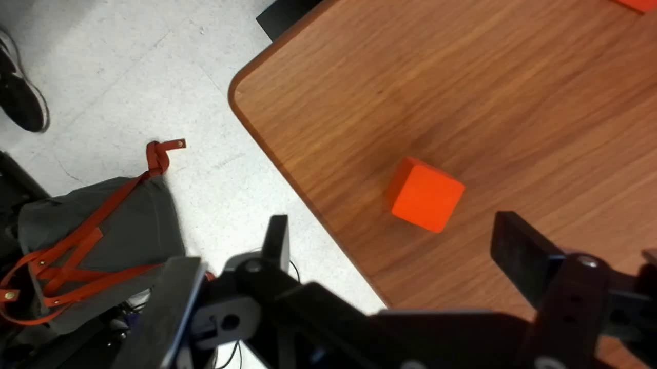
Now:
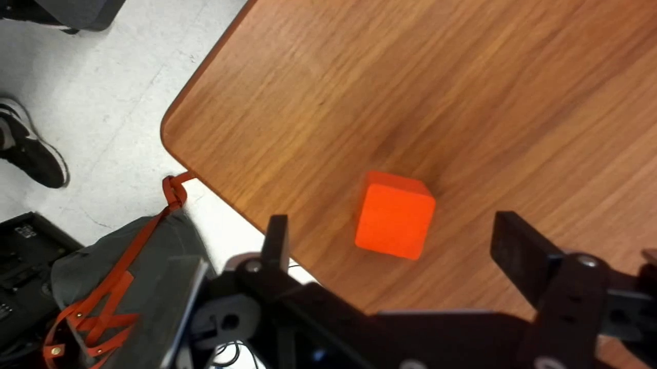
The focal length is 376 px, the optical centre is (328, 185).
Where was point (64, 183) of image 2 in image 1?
[42, 129]
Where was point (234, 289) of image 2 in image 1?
on the gripper
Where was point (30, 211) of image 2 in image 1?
[0, 150]
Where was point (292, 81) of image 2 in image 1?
[360, 68]
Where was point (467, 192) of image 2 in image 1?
[482, 189]
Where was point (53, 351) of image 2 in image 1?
[7, 295]
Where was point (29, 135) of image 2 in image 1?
[15, 72]
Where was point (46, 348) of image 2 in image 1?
[0, 290]
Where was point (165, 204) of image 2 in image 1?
[145, 168]
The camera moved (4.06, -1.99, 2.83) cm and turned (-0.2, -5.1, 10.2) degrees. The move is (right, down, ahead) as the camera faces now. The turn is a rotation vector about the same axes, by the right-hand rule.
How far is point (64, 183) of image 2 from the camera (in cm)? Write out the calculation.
Match in image 1: (42, 129)
Lens distortion: small
With the camera's turn undone = (42, 129) rotated by (0.2, 5.1, -10.2) degrees = (86, 177)
Shift in x = 86 - 64 = 22 px
Pixels from centre = 86 - 328 = -242 px
Depth = (focal length * move right - pixels from centre * move ahead) / shift = (376 * 4.06 - (-242) * 2.83) / 22 = (1526.56 - (-684.86)) / 22 = 2211.42 / 22 = 100.5 cm
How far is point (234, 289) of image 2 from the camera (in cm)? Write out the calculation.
Match in image 1: it moves with the camera, so can't triangulate
Depth by eye ~ 11.0 cm
